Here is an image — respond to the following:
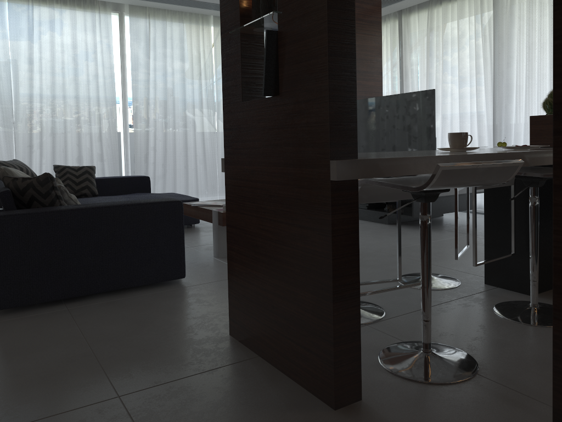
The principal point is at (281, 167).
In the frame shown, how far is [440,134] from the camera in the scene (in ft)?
19.8

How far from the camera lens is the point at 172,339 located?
80.7 inches

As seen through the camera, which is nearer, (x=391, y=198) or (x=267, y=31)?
(x=267, y=31)

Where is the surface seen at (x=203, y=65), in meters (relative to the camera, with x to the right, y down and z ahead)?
(-1.03, -1.35, 6.43)

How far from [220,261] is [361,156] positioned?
1.98m

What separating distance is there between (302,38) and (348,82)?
213mm

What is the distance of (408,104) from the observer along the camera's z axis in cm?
470

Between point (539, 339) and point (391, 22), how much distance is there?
5428mm

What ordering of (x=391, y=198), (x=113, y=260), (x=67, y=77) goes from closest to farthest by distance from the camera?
(x=391, y=198), (x=113, y=260), (x=67, y=77)

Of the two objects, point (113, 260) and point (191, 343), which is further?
point (113, 260)

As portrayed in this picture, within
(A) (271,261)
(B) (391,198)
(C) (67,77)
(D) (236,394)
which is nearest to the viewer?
(D) (236,394)

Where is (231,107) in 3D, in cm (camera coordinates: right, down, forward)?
(-20, -24, 197)

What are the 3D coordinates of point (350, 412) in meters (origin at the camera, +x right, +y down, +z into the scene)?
(0.21, 0.74, 1.46)

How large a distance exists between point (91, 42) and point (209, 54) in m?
1.48

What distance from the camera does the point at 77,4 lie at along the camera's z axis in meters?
5.67

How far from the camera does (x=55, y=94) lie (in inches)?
217

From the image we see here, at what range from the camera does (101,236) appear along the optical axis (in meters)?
2.63

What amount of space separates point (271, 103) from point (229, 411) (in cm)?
100

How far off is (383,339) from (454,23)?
4.84 metres

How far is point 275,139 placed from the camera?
5.55 ft

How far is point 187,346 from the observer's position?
1969 mm

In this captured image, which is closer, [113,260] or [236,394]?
[236,394]

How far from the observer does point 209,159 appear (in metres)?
6.54
